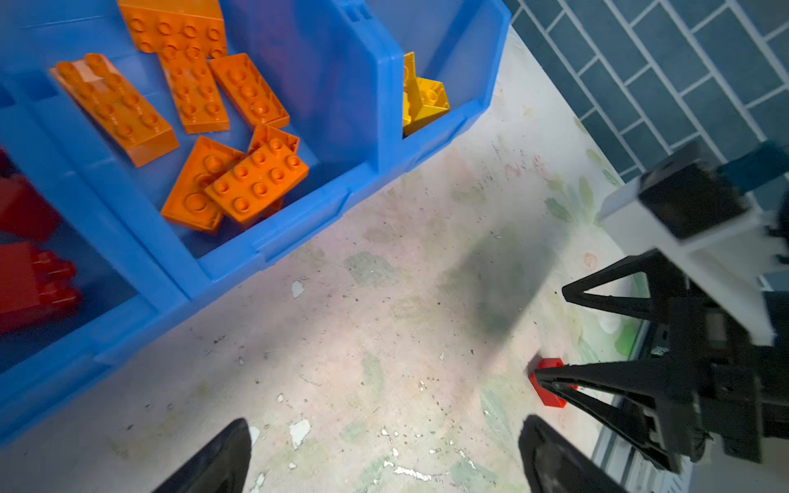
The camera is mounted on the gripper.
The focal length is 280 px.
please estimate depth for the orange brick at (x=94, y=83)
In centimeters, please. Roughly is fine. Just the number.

18

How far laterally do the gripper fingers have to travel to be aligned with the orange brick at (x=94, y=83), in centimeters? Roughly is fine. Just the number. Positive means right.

-19

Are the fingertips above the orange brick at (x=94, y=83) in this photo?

no

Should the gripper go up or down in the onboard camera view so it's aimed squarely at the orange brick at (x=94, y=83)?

up

